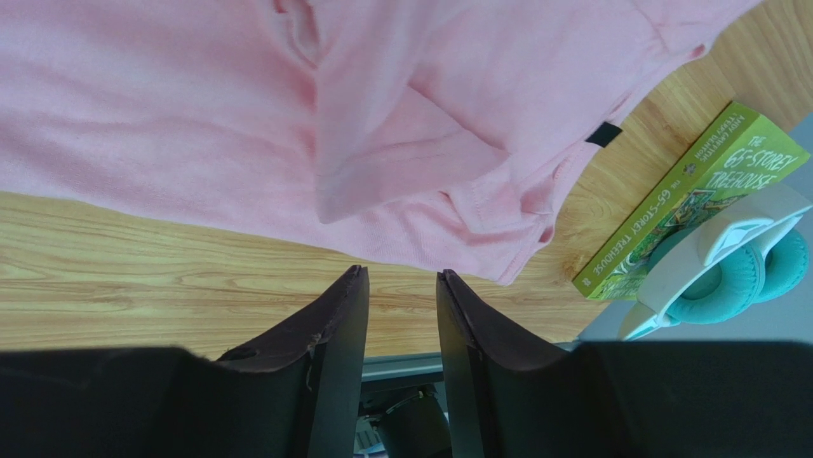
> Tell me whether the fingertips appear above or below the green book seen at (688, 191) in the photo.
Below
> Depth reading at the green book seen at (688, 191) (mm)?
325 millimeters
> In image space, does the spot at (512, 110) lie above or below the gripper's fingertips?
Above
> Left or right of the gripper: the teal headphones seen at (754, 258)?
Right
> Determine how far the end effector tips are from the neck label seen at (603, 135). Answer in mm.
178 millimeters
